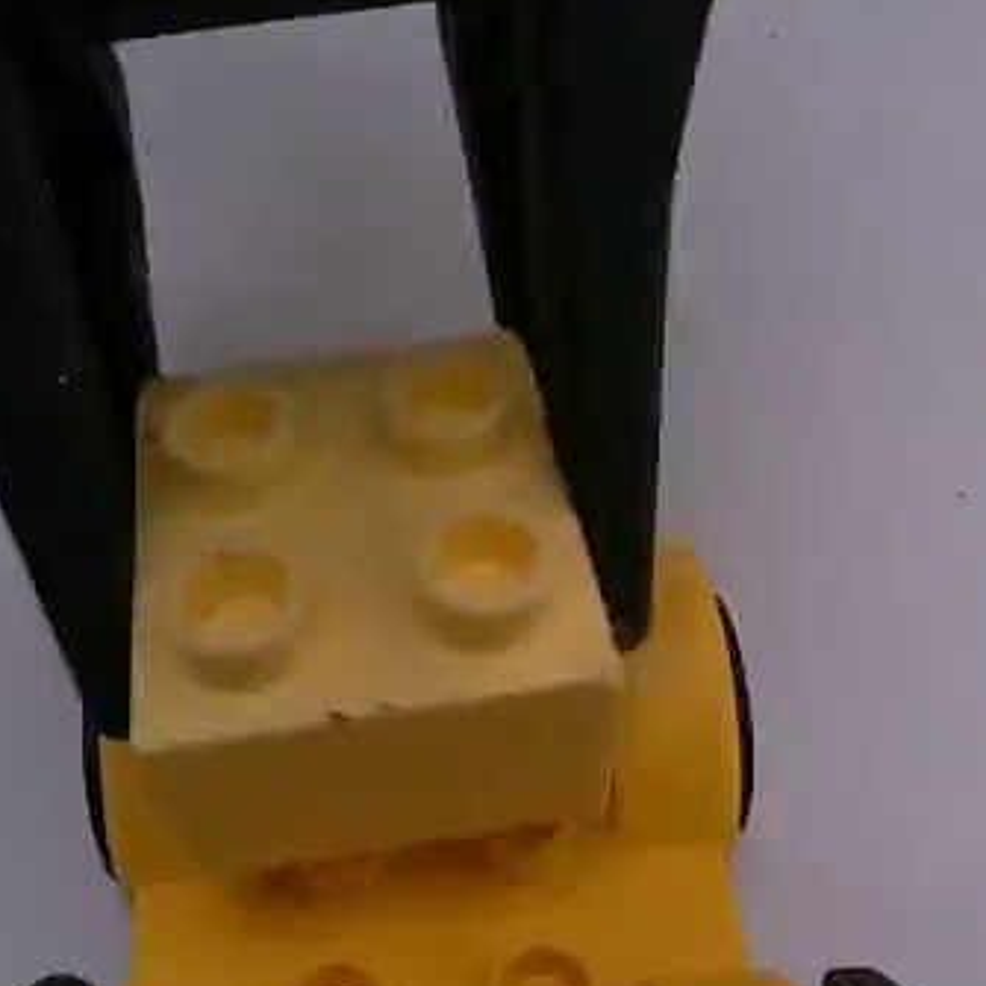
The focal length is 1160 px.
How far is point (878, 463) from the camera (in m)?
0.162
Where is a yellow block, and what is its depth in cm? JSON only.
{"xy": [378, 663], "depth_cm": 7.8}
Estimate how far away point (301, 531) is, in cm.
8.4
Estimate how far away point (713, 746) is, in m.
0.102
